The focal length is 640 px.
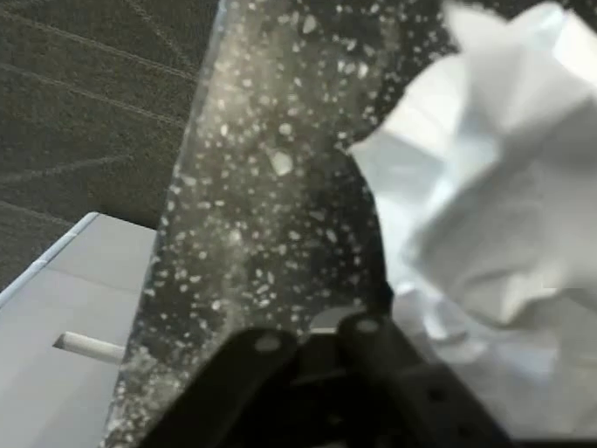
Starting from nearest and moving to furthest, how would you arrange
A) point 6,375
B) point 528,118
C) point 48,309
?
point 528,118 → point 6,375 → point 48,309

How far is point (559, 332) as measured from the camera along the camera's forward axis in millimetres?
115

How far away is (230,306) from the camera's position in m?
0.173

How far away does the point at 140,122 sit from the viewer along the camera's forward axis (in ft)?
3.467

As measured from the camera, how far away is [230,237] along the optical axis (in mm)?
165

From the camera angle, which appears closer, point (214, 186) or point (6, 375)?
point (214, 186)

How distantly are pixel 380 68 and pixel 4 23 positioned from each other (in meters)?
1.018

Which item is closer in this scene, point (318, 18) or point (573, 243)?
point (573, 243)

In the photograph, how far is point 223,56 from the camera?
0.484ft

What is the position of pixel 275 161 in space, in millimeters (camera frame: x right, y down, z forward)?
(-5, -15, 156)

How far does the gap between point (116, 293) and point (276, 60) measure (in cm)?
78.7

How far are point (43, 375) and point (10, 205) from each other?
509 mm

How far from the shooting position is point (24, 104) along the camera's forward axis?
1.065 meters

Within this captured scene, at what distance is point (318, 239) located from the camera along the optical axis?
0.534 feet

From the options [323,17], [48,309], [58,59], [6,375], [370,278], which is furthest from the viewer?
[58,59]

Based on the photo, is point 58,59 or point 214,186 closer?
point 214,186

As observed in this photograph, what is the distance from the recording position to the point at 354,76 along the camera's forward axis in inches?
5.73

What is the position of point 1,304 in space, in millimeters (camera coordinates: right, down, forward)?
(-344, 93, 807)

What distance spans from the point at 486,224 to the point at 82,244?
3.031 feet

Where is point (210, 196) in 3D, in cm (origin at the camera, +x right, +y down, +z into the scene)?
(-2.1, -0.7, 16.1)

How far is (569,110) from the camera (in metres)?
0.114

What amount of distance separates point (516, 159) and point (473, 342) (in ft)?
0.117

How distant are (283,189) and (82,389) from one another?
0.625 m
